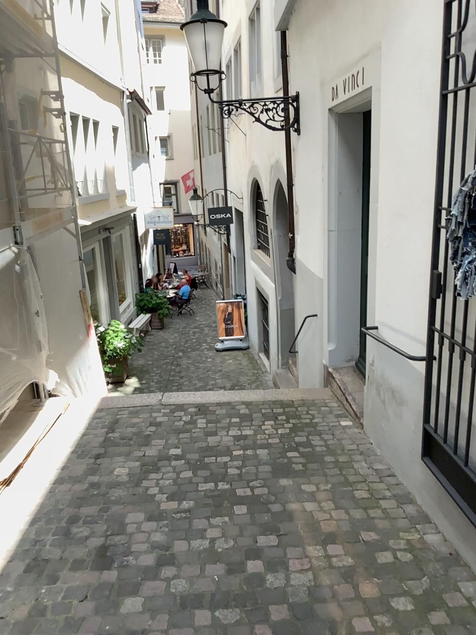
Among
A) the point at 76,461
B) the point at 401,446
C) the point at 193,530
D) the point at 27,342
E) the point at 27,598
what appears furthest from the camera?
the point at 27,342

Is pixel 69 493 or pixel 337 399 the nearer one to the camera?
pixel 69 493

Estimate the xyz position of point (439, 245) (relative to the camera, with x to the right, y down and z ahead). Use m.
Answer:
(0.88, -0.31, 2.34)

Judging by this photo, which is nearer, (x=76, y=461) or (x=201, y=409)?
(x=76, y=461)

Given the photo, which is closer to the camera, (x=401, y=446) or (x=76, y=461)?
(x=401, y=446)

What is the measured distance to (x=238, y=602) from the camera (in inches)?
84.7

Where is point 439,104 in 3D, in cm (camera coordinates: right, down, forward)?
(86, -91, 228)

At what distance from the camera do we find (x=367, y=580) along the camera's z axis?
226 cm

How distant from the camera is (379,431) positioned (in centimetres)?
362

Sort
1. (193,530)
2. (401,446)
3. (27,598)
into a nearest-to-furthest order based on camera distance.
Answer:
(27,598), (193,530), (401,446)

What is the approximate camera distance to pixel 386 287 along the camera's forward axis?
323cm

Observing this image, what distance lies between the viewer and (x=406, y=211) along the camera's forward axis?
2.82 meters

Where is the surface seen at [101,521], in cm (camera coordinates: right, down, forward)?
(-74, 111, 286)

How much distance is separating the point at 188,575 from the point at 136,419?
2.28m

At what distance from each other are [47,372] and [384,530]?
3181 millimetres

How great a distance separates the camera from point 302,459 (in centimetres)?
354

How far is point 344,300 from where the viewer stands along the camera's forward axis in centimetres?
495

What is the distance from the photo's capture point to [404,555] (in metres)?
2.43

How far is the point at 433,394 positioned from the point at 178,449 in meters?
1.96

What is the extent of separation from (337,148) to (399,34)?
1891mm

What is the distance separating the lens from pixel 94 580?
234 cm

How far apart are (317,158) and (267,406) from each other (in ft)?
7.68

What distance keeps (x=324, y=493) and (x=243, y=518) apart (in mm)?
531
